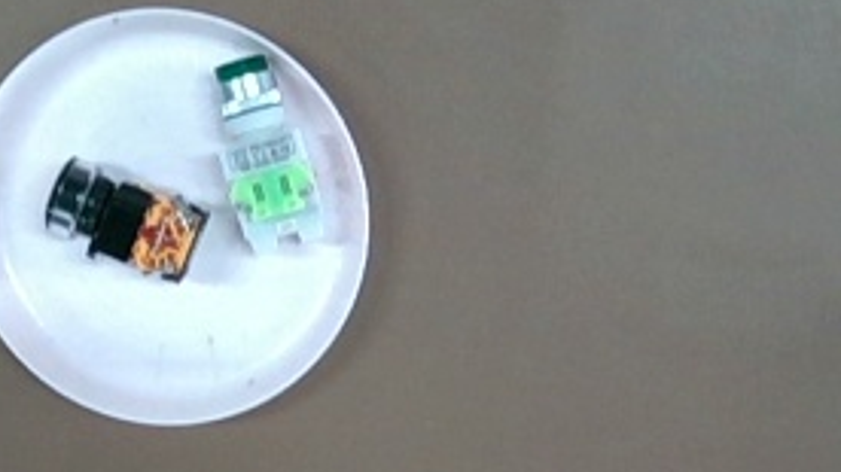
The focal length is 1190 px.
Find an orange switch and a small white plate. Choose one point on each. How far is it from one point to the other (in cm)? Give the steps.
Orange switch: pixel (132, 220), depth ≈ 51.7 cm
Small white plate: pixel (159, 345), depth ≈ 55.7 cm
Offset in the image plane ≈ 5.3 cm
Depth offset = 55.7 - 51.7 = 4.0 cm
Straight-line distance = √(offset in the image plane² + depth offset²) = √(5.3² + 4.0²) = 6.6 cm
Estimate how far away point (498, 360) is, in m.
0.55
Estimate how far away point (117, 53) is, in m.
0.53
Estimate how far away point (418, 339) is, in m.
0.55
